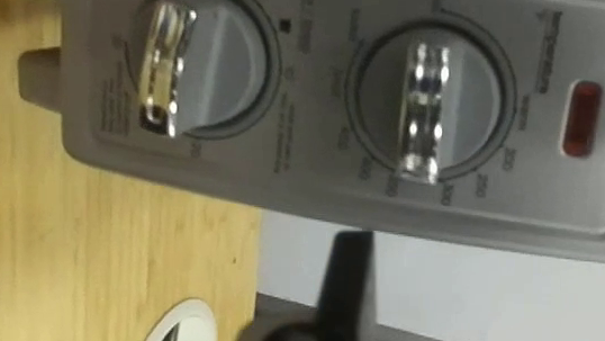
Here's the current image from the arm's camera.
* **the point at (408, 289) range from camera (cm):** 76
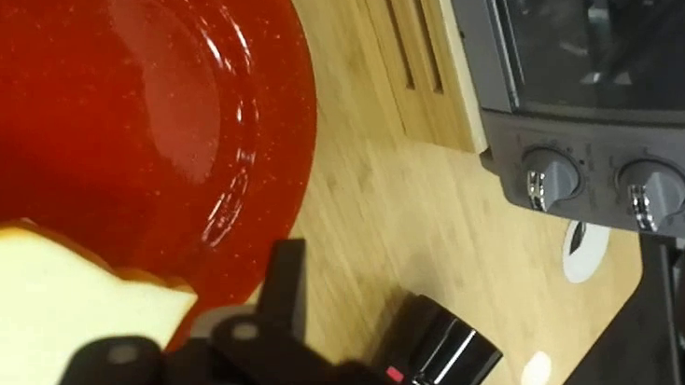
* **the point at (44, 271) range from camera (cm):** 25
